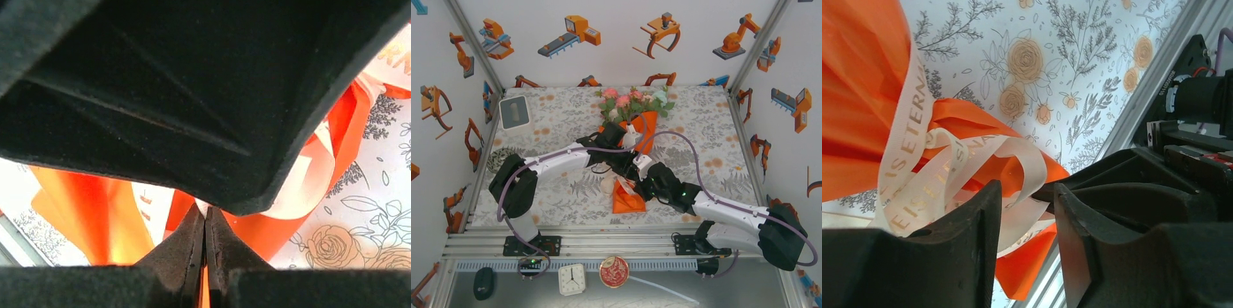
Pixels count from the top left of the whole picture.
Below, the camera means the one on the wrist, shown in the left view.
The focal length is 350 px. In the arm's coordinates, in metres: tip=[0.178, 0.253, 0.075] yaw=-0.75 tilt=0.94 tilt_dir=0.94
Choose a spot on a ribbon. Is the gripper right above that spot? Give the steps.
Ribbon: at (247, 229)
Where the gripper would land: (224, 204)
Gap right in the picture ≈ 0.017 m
Gap up in the picture ≈ -0.008 m
Picture right, in the arm's axes = (cos(yaw), sin(yaw)) = (cos(-0.75), sin(-0.75)) = (0.732, -0.682)
Picture up, in the arm's axes = (-sin(yaw), cos(yaw)) = (0.682, 0.732)
Move = gap right · picture right + gap up · picture up = 0.017 · (0.732, -0.682) + (-0.008) · (0.682, 0.732) = (0.007, -0.017) m
Goal = tip + move = (0.178, 0.253) + (0.007, -0.017) = (0.185, 0.236) m
Length of the move = √(0.007² + (-0.017)²) = 0.018 m
Lined up (within 0.02 m)? 0.018 < 0.02, so yes
